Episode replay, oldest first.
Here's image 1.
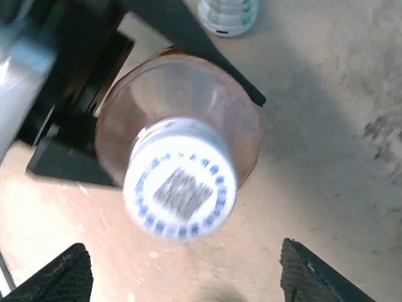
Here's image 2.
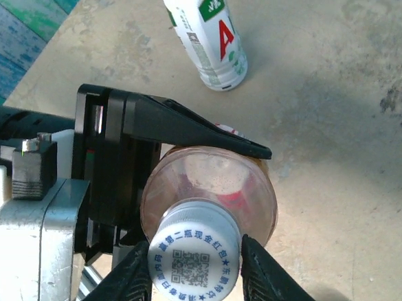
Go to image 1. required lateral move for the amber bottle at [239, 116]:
Right.
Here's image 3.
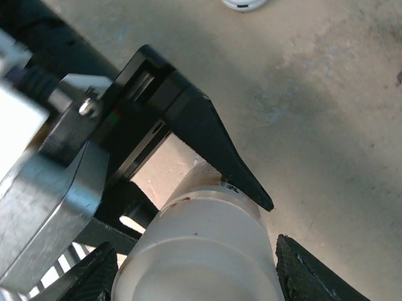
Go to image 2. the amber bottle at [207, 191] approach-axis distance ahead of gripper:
3.1 cm.
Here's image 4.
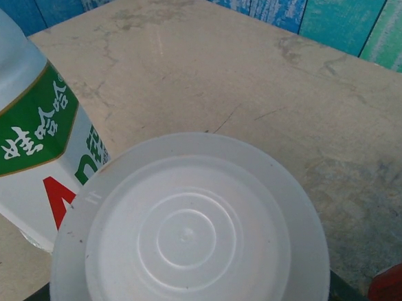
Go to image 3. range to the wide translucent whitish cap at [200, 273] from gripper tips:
2.3 cm.
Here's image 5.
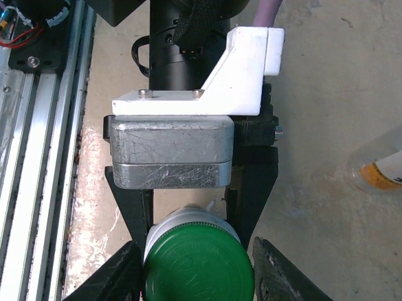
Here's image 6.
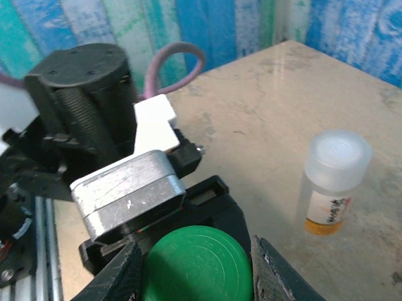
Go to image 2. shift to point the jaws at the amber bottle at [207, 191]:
Right 0.4 cm, then up 0.6 cm.
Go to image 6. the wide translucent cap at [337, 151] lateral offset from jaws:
Right 13.9 cm.
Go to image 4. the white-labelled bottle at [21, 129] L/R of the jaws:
Left.
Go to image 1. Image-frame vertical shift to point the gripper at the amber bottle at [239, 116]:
Up.
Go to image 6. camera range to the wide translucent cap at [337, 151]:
26.4 cm.
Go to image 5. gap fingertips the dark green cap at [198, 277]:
0.8 cm.
